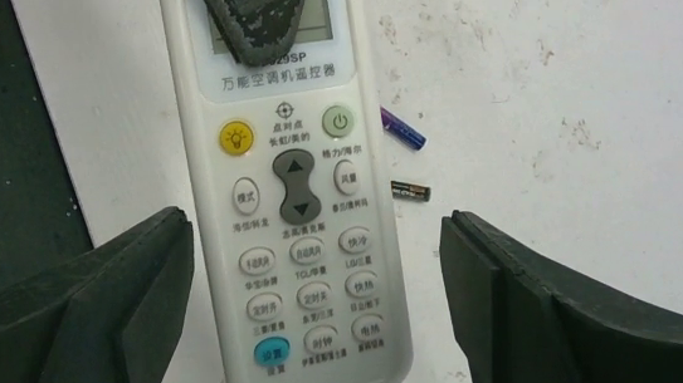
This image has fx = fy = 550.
Question: In the camera view, does sliding the white remote control away from the purple-blue battery at (395, 126) mean moving it left or right?
Answer: Left

Question: In the camera image, if the gripper moves a little to the right, is it moving toward or away from the purple-blue battery at (395, 126)?
Answer: Toward

Question: Is it correct to say that the white remote control sits farther from the camera than the purple-blue battery at (395, 126)?
Answer: No

Question: Suppose the lens is sharp at the distance of the purple-blue battery at (395, 126). Is the white remote control blurry from being behind the focus or in front of the focus?
Answer: In front of the focus

